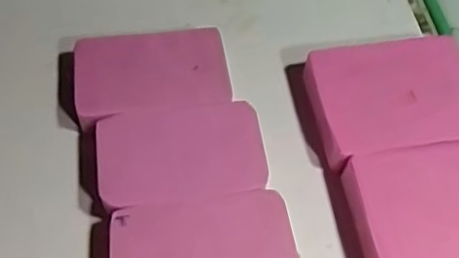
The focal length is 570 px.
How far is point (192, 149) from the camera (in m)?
0.239
